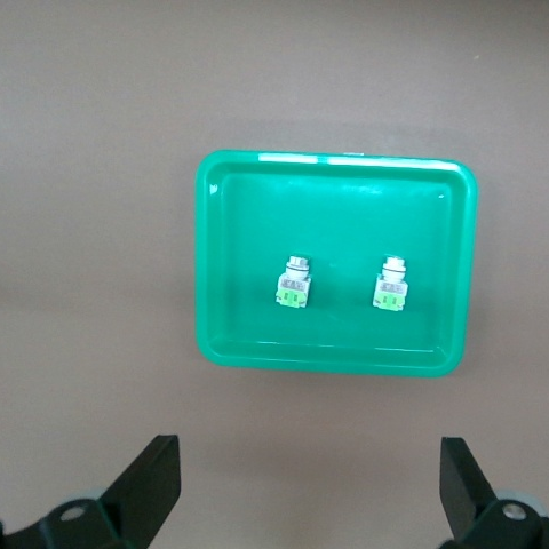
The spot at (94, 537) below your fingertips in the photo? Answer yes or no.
yes
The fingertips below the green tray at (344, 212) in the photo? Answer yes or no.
yes
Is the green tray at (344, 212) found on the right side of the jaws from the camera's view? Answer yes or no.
yes
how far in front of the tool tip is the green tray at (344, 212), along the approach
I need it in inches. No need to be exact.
16
